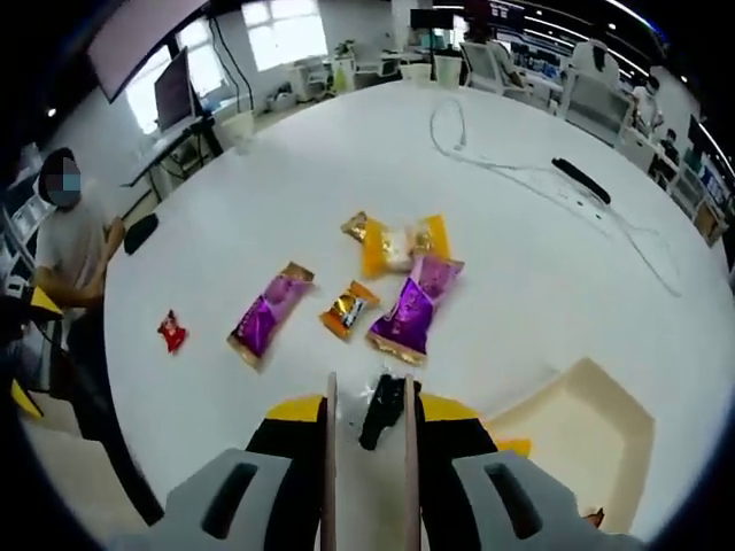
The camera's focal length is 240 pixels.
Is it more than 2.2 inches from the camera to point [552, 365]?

yep

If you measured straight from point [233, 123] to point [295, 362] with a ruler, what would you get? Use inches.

19.2

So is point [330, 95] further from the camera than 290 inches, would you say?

nope

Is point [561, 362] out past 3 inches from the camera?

yep

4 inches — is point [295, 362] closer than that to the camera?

nope

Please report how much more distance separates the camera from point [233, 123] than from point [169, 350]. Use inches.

7.3

